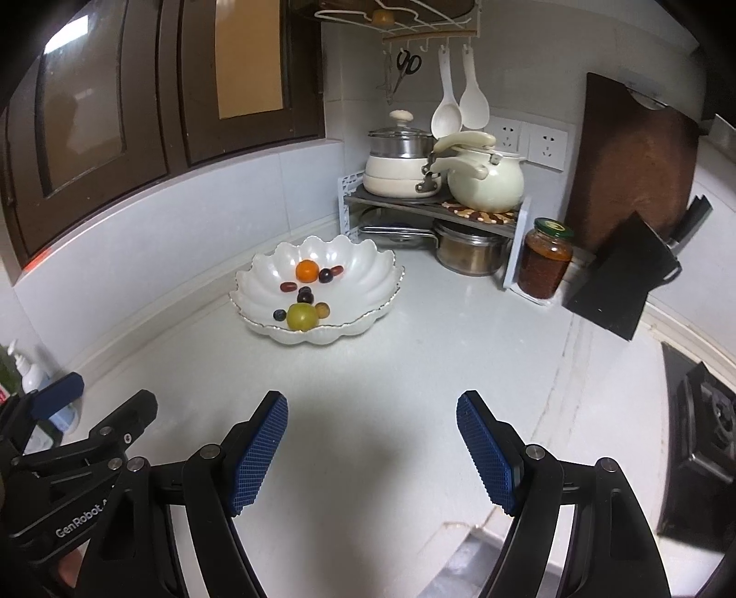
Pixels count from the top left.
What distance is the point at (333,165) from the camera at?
60.6 centimeters

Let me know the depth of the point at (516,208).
51.2 centimeters

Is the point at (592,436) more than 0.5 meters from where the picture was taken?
nope

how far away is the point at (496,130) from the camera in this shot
48.4 centimeters

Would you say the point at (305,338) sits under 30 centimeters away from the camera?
nope

